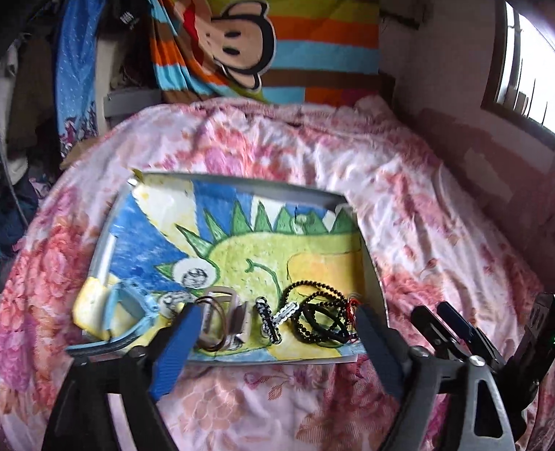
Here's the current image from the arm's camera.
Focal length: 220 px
the point at (151,114) vs the point at (326,275) nearer: The point at (326,275).
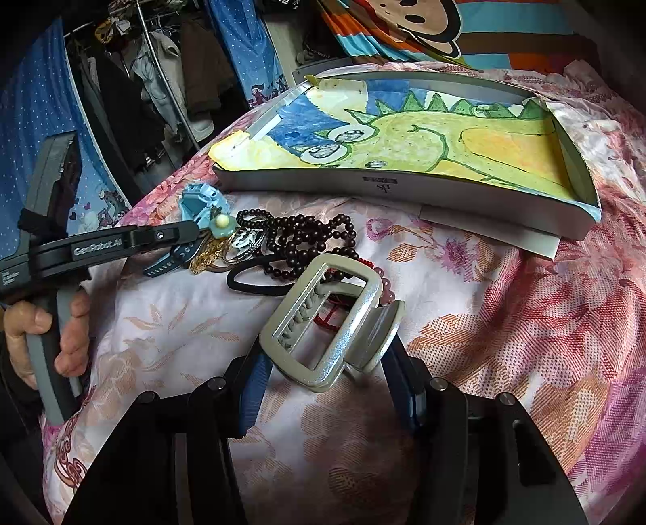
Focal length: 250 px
the point at (281,465) vs the point at (273,297) nearer: The point at (281,465).
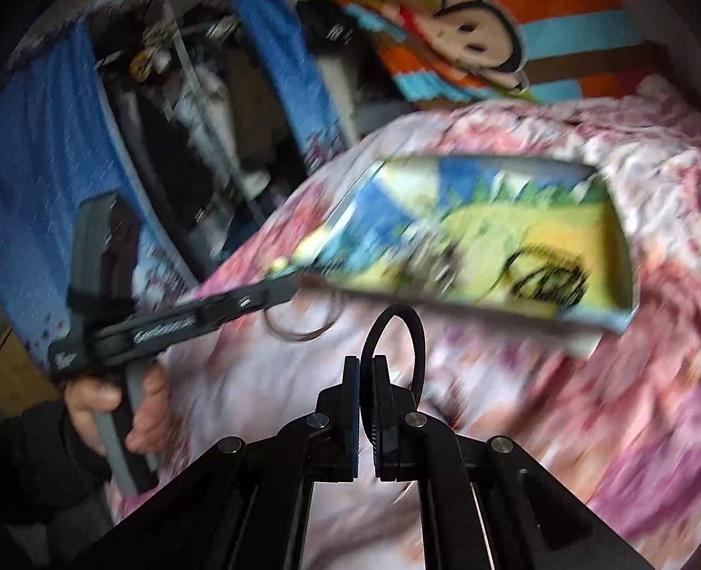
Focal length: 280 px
the point at (338,293) vs the point at (350,334) nearer: The point at (350,334).
